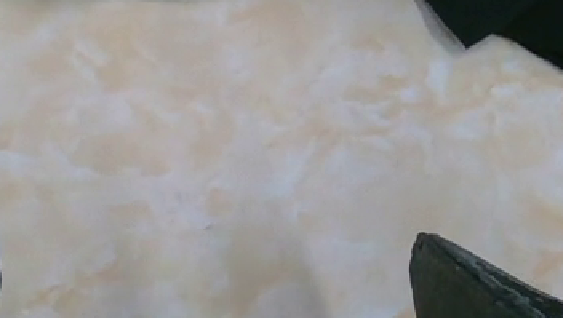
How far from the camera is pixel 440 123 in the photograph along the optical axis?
0.818 ft

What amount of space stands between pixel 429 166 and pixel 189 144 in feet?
0.27

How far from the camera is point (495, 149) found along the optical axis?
245 millimetres

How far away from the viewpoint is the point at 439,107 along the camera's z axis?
0.25 meters

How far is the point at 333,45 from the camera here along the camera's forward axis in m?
0.26

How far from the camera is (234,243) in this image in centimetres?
22.6

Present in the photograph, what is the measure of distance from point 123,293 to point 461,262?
4.86 inches

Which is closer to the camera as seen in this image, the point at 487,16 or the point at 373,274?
the point at 373,274

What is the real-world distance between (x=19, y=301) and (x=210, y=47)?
11.4 cm

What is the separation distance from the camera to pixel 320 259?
225 mm

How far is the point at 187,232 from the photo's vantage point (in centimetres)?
22.7

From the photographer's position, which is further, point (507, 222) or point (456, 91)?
point (456, 91)

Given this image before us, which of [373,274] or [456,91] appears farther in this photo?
[456,91]

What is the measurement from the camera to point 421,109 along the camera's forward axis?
252 mm

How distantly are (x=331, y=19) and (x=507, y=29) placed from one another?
6.5 centimetres

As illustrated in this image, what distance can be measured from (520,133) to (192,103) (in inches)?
4.56

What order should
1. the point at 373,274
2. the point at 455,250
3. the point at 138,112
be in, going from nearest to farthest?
the point at 455,250, the point at 373,274, the point at 138,112

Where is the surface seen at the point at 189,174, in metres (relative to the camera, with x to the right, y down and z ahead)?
(-0.032, 0.005, 0.237)

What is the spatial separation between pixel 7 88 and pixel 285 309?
0.13 metres

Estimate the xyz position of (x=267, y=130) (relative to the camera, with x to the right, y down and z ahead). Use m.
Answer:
(-0.005, -0.010, 0.245)

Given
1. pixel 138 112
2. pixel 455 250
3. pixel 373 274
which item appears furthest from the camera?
pixel 138 112

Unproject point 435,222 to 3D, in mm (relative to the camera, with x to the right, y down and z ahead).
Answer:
(50, 21, 232)

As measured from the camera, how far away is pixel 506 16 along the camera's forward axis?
0.25 metres
